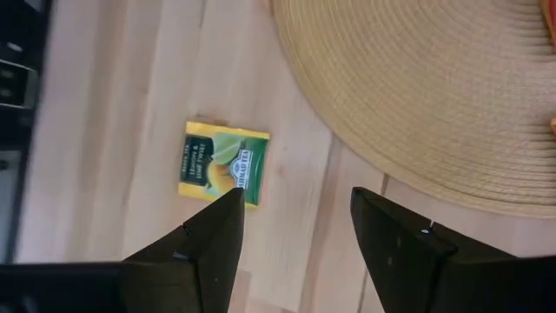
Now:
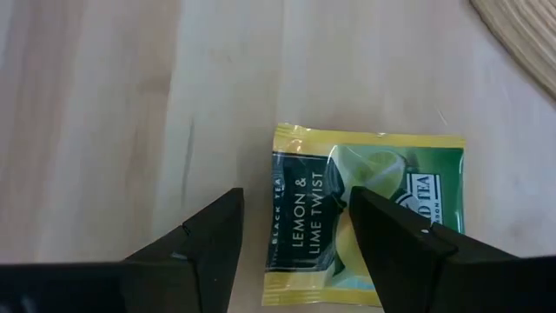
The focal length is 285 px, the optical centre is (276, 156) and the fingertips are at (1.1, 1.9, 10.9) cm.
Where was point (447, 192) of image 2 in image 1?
[254, 159]
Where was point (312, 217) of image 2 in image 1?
[198, 163]
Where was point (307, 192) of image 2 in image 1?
[198, 152]
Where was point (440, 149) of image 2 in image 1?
[258, 139]
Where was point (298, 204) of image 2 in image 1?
[193, 156]
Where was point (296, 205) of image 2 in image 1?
[192, 157]
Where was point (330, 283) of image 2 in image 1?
[206, 191]
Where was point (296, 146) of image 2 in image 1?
[196, 131]
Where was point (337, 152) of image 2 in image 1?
[213, 136]
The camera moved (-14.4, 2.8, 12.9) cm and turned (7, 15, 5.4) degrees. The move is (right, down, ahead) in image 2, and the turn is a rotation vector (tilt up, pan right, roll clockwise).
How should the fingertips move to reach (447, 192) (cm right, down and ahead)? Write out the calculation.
In image 1: (254, 159)
Lens distortion: small
Corrected for the turn = (254, 159) rotated by (-7, -15, -5.4) degrees = (177, 201)
Parallax in x = 177 - 447 = -270 px
Pixels from centre = 177 - 276 = -99 px
Depth = (focal length × move right - pixels from centre × move ahead) / parallax = (285 × (-14.4) - (-99) × 12.9) / (-270) = (-4104 - (-1277.1)) / (-270) = -2826.9 / (-270) = 10.5 cm
Right of the camera = (x - centre x) × depth / focal length = (447 - 276) × 10.5 / 285 = 6.3 cm
Down from the camera = (y - centre y) × depth / focal length = (192 - 156) × 10.5 / 285 = 1.3 cm
From the fingertips = (right, down, depth) - fingertips = (6.3, 1.3, 10.5) - (1.1, 1.9, 10.9) = (5.2, -0.6, -0.4) cm
Would the fingertips close on that exact spot? no
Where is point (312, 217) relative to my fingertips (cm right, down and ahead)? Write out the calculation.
In image 1: (198, 163)
Lens distortion: small
Corrected for the turn = (198, 163) rotated by (-7, -15, -5.4) degrees = (111, 213)
Parallax in x = 111 - 312 = -201 px
Pixels from centre = 111 - 276 = -165 px
Depth = (focal length × move right - pixels from centre × move ahead) / parallax = (285 × (-14.4) - (-165) × 12.9) / (-201) = (-4104 - (-2128.5)) / (-201) = -1975.5 / (-201) = 9.8 cm
Right of the camera = (x - centre x) × depth / focal length = (312 - 276) × 9.8 / 285 = 1.2 cm
Down from the camera = (y - centre y) × depth / focal length = (217 - 156) × 9.8 / 285 = 2.1 cm
From the fingertips = (right, down, depth) - fingertips = (1.2, 2.1, 9.8) - (1.1, 1.9, 10.9) = (0.1, 0.2, -1.1) cm
Would the fingertips close on that exact spot? yes
